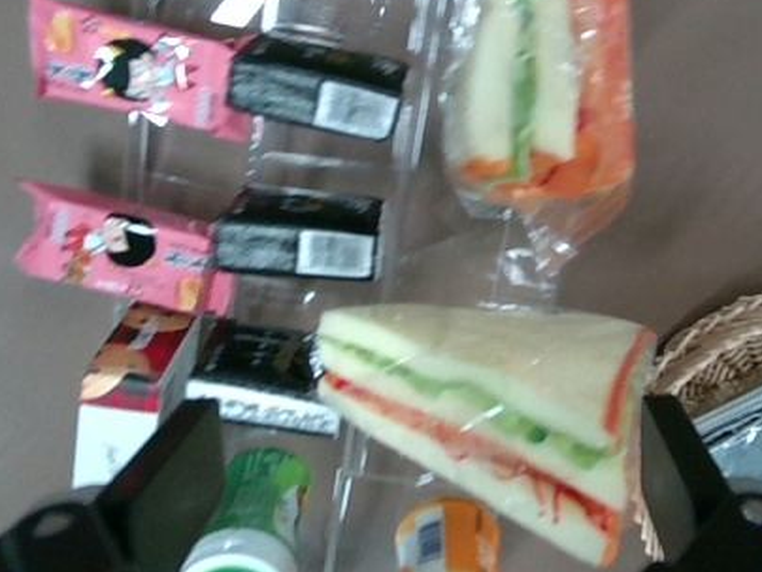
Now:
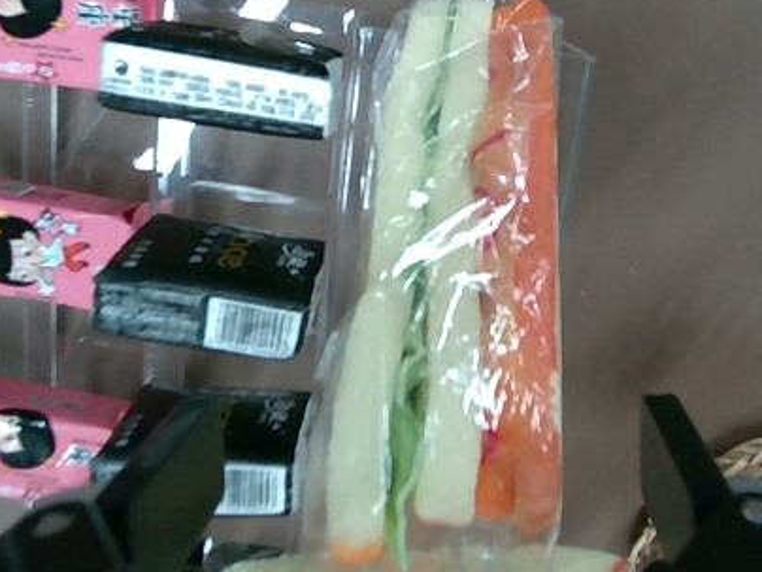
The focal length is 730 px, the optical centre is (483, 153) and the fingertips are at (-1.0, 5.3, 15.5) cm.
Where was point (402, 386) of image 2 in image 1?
[518, 73]
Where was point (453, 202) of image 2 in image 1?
out of view
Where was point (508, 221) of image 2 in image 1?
out of view
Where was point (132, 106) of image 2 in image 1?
out of view
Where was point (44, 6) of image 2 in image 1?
out of view
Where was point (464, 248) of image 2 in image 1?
out of view
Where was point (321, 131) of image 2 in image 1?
out of view
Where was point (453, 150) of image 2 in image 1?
out of view
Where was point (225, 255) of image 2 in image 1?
[330, 56]
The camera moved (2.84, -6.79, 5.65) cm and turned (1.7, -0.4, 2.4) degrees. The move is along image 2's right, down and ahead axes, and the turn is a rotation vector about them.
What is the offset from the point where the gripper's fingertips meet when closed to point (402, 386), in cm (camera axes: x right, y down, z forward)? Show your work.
In image 1: (518, 73)
Lens distortion: small
Without the rotation = (518, 73) rotated by (-1.7, 0.4, -2.4) degrees = (520, 93)
Parallax in y = 93 - 386 = -293 px
Pixels from centre = 93 - 153 = -60 px
Depth = (focal length * move down - pixels from centre * move ahead) / parallax = (730 * (-6.79) - (-60) * 5.65) / (-293) = (-4956.7 - (-339)) / (-293) = -4617.7 / (-293) = 15.8 cm
Right of the camera = (x - centre x) * depth / focal length = (402 - 483) * 15.8 / 730 = -1.8 cm
Down from the camera = (y - centre y) * depth / focal length = (386 - 153) * 15.8 / 730 = 5.0 cm
Offset = (right, down, depth) - fingertips = (-1.8, 5.0, 15.8) - (-1.0, 5.3, 15.5) = (-0.8, -0.3, 0.3) cm
Between the fingers? yes
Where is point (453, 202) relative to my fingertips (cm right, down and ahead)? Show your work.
In image 1: out of view, so can't triangulate
Estimated depth ≈ 18.0 cm
Right of the camera = (x - centre x) * depth / focal length = (453 - 483) * 18.0 / 730 = -0.7 cm
Down from the camera = (y - centre y) * depth / focal length = (202 - 153) * 18.0 / 730 = 1.2 cm
Offset = (right, down, depth) - fingertips = (-0.7, 1.2, 18.0) - (-1.0, 5.3, 15.5) = (0.3, -4.1, 2.5) cm
Between the fingers? no
